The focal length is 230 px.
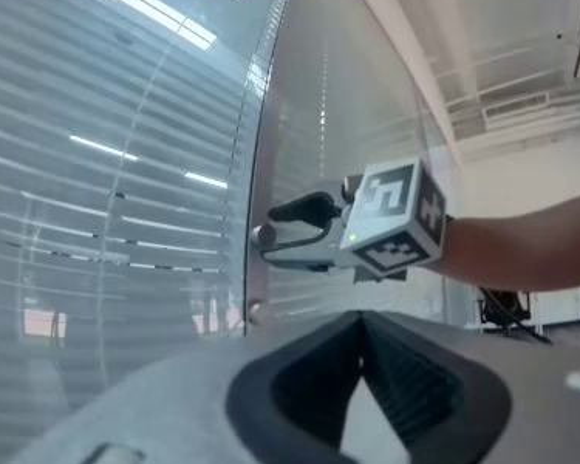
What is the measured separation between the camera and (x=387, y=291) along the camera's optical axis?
0.546 metres

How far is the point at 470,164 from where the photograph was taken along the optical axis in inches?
96.91

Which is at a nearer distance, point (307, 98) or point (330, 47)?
point (307, 98)

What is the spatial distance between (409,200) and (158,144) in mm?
277

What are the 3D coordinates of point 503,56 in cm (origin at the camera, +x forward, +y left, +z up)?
(140.2, -223.8, 187.7)

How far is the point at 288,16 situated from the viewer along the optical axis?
406 millimetres

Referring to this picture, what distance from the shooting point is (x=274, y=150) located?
358mm

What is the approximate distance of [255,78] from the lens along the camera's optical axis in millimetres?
349

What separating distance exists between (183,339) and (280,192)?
0.772 feet

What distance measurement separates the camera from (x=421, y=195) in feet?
0.505

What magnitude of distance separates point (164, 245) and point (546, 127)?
382.1 centimetres

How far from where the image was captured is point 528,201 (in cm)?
193.0

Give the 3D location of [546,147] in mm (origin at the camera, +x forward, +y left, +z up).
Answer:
(1746, -3262, 991)

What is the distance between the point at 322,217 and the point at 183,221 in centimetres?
16.7

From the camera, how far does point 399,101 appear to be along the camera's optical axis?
866 mm

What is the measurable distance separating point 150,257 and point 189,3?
0.379 m

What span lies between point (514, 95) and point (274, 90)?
3602 millimetres

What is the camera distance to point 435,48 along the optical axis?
5.348 feet

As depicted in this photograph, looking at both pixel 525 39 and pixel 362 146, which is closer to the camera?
pixel 362 146

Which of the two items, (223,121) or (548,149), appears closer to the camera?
(223,121)

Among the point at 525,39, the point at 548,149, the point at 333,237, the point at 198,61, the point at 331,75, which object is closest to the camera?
the point at 333,237

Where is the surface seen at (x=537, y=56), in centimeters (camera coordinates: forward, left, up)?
(121.2, -268.9, 192.2)

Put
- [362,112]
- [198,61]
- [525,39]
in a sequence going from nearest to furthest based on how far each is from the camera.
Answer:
[198,61]
[362,112]
[525,39]
